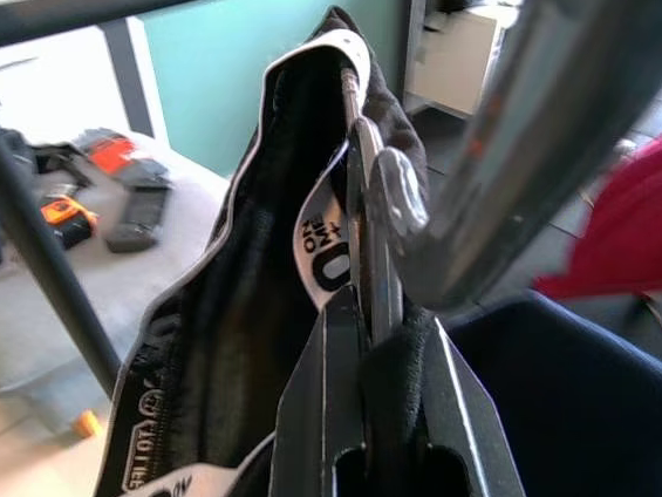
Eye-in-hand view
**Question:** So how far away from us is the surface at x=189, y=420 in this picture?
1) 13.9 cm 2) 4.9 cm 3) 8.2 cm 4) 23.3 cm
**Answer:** 1

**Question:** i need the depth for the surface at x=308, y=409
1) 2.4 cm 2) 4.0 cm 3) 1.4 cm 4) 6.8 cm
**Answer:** 4

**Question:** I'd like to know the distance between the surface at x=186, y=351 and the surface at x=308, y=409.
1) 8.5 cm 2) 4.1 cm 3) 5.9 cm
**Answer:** 1

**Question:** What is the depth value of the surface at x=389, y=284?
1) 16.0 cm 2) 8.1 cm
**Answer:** 2

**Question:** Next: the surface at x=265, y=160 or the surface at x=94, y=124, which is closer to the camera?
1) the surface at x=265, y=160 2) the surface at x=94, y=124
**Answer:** 1

